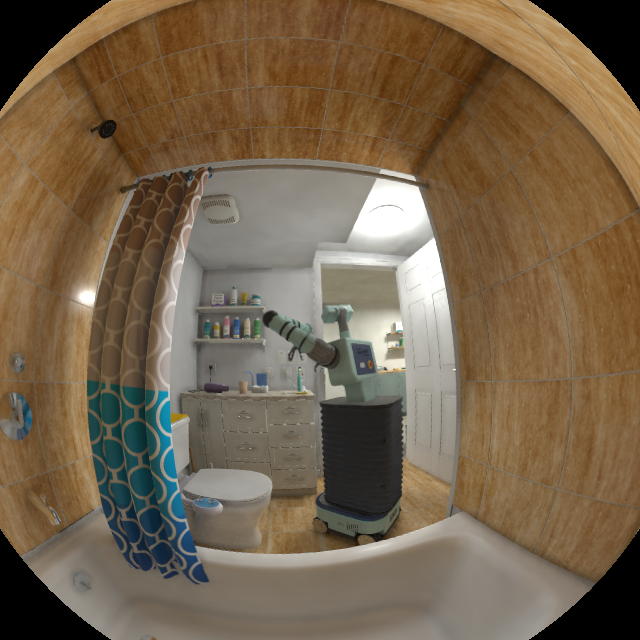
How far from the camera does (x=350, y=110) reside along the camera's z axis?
0.633m

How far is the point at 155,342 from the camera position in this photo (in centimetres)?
51.5

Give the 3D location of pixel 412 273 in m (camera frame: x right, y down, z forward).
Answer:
(0.879, -0.442, 2.040)

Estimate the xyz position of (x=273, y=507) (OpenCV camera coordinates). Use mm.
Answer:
(-336, 1356, 1255)

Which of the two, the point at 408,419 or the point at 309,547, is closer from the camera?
the point at 309,547

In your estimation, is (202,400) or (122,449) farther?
(202,400)

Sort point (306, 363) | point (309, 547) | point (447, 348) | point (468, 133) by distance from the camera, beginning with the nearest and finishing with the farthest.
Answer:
point (468, 133) → point (309, 547) → point (447, 348) → point (306, 363)

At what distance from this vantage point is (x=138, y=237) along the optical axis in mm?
599

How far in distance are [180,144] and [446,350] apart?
2.101 metres

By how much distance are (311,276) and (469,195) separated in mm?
1653

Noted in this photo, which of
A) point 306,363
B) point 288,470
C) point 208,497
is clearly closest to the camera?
point 208,497

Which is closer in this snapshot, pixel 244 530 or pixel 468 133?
pixel 468 133

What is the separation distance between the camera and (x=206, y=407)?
145.4cm

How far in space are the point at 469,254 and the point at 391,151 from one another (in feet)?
1.986

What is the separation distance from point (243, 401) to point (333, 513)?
3.144 feet

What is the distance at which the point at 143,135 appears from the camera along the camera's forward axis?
0.554 metres

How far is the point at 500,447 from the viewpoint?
19.53 inches

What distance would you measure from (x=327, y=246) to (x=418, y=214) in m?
0.916

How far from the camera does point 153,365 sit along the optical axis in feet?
1.632

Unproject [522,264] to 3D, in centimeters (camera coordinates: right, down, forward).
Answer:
(57.7, -15.8, 46.4)

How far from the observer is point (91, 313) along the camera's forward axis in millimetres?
615

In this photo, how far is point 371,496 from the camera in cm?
89.1

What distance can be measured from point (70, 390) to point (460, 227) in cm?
160.3
